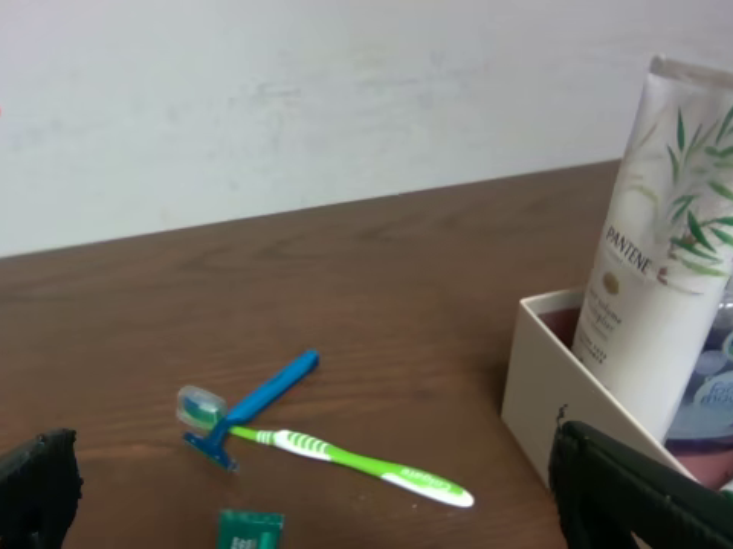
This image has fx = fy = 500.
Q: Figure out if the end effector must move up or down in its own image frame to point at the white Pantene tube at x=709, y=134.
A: Up.
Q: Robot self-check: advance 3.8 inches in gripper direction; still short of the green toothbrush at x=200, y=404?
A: Yes.
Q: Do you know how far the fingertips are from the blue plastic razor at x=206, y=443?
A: 9.0 inches.
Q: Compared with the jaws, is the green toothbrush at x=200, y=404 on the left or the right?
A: Left.
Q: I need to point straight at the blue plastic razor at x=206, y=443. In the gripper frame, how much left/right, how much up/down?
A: 2.4 inches to the left / 6.1 inches down.
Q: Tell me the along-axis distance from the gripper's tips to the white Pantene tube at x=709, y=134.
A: 4.2 inches.
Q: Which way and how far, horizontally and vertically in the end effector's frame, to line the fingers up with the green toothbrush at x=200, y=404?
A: 2.6 inches to the left / 5.6 inches down.
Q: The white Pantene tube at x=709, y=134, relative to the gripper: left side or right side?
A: Right.
